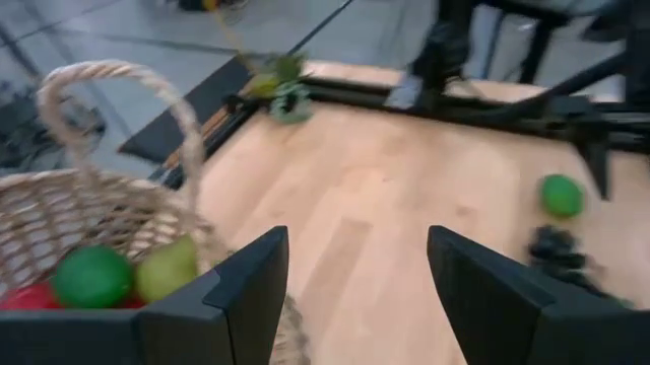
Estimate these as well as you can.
Prompt: Can you tell if the basket located at 92,204 is more than 70 centimeters away from the camera?
Response: nope

Prompt: Depth of the spot at 477,153 from the viewer? (Unit: cm) Answer in a sentence.
Response: The spot at 477,153 sits 58.4 centimeters from the camera.

Prompt: If you stretched a string from the spot at 398,23 straight to the basket located at 92,204, how long would it be? (Unit: cm) Answer in a sentence.
Response: In the real scene, the spot at 398,23 and the basket located at 92,204 are separated by 346.8 centimeters, point to point.

Prompt: Work out how far the spot at 569,174 is from the camera's viewpoint. (Unit: cm) Answer in a sentence.
Response: Seen from the camera, the spot at 569,174 lies at a depth of 52.8 centimeters.

